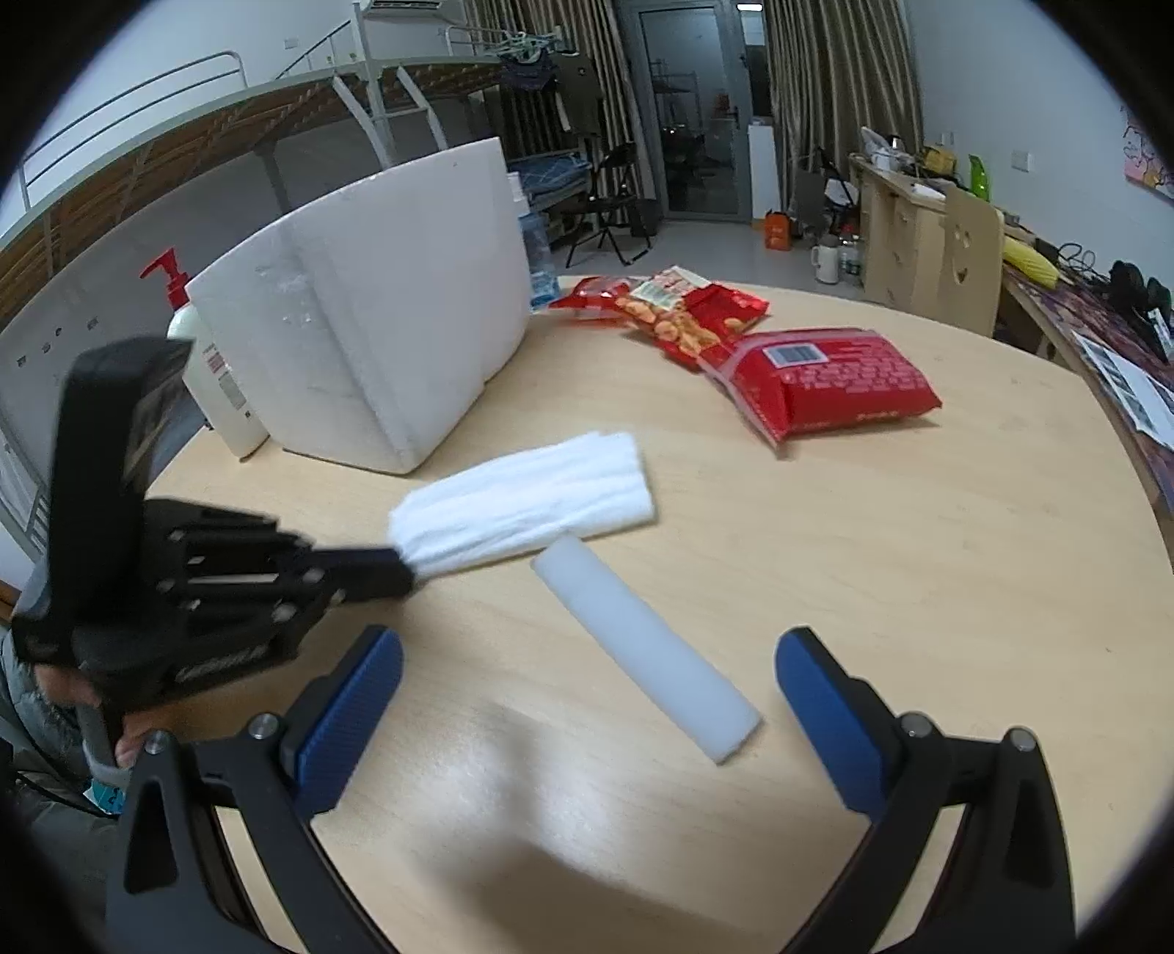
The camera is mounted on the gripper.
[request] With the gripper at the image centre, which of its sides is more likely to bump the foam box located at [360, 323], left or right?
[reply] Left
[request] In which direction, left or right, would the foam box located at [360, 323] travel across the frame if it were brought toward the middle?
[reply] Right
